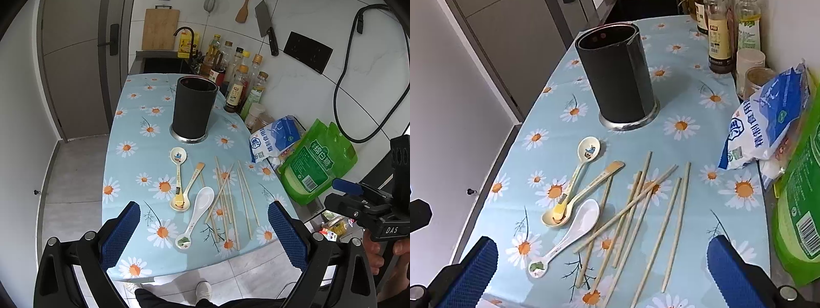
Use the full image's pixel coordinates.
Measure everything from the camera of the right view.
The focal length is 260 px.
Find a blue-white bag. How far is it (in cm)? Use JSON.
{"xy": [768, 119], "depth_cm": 29.0}
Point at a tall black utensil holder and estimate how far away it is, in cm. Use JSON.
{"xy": [618, 77], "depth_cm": 38.8}
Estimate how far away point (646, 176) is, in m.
0.387
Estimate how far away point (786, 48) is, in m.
0.295
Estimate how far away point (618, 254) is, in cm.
32.1
